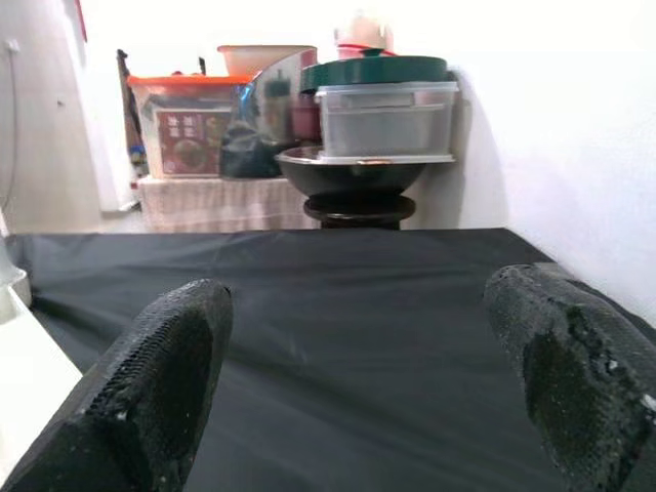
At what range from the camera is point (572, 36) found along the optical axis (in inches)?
20.93

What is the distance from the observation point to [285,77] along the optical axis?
103.8 centimetres

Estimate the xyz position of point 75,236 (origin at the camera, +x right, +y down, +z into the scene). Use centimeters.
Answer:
(-41.5, -0.7, 67.8)

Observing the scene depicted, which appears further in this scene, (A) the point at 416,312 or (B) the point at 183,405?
(A) the point at 416,312

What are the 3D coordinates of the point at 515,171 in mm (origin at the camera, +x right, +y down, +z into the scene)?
(310, -115, 689)

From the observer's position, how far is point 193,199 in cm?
122.0

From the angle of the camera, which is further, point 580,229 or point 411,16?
point 411,16

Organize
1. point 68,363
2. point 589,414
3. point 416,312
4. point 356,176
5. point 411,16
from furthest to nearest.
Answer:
point 411,16 → point 356,176 → point 416,312 → point 68,363 → point 589,414

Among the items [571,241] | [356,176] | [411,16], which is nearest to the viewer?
[571,241]

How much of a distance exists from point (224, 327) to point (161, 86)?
46.15 inches

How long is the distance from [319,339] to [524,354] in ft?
1.038

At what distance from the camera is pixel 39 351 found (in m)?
0.344

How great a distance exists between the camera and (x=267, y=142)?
108.9 centimetres

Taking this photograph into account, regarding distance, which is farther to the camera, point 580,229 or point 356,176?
point 356,176

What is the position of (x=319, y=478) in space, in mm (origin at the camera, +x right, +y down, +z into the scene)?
(-5, 141, 246)

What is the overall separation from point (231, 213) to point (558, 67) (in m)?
0.927

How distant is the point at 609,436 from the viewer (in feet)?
0.204

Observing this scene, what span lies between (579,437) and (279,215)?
1217 millimetres

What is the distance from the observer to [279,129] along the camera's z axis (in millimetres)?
1078

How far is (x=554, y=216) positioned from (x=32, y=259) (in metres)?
0.744

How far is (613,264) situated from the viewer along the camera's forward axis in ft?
1.577

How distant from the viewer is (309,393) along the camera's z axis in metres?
0.319

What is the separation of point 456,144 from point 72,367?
0.815m
